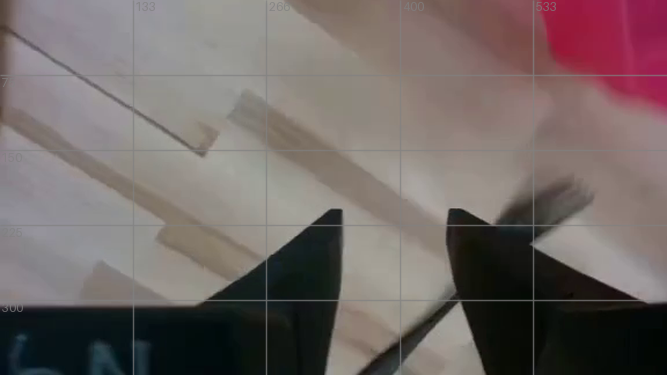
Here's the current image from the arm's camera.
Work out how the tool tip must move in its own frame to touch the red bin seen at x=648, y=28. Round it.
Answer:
0.12 metres to the right, 0.05 metres up and 0.09 metres forward.
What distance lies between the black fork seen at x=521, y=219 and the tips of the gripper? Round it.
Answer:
0.11 metres.
